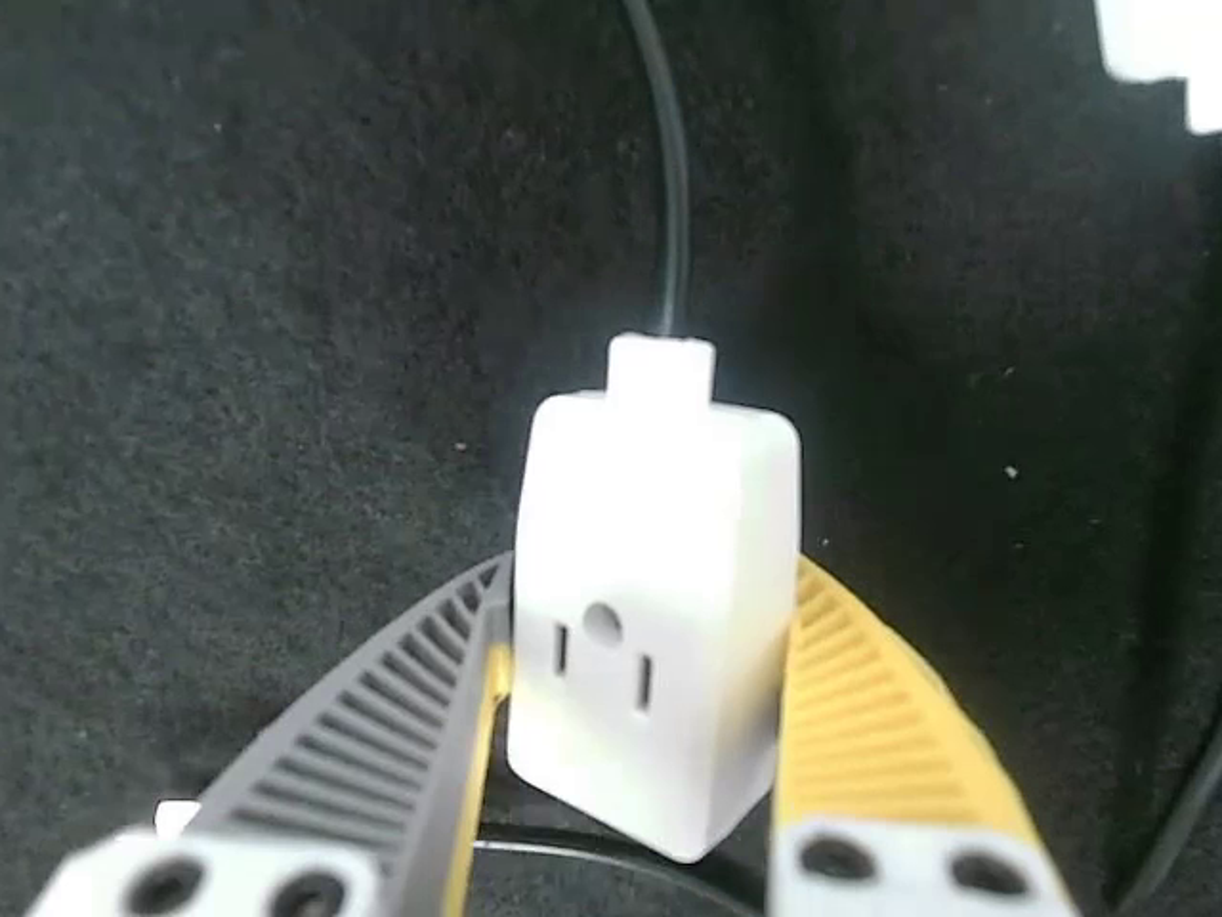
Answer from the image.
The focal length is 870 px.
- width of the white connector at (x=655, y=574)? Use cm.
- 3.5 cm
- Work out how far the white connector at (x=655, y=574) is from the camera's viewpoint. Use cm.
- 10.1 cm
